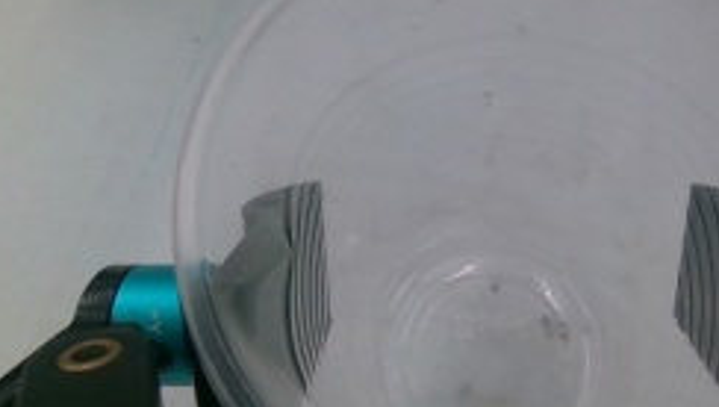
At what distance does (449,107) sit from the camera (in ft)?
0.44

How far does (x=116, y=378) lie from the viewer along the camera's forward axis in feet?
0.23

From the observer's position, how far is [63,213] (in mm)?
215

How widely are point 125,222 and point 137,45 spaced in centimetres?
7.1

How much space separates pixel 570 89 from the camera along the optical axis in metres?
0.13

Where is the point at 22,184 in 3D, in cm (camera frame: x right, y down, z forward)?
(-10.7, -0.6, 22.2)

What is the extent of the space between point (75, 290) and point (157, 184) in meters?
0.04

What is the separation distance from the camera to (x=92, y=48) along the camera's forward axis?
245 millimetres

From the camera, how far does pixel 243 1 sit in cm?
24.8

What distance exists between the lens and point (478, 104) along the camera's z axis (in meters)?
0.13

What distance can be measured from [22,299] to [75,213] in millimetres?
30

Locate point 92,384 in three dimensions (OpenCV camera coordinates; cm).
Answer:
(-2.7, 1.9, 6.9)

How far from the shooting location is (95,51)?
24.4cm

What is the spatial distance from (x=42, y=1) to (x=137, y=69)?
53 mm

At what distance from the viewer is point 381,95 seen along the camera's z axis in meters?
0.13

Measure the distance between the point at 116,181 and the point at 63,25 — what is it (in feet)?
0.24

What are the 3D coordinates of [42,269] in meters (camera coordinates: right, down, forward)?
(-0.095, 0.020, 0.207)

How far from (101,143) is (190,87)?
34 mm
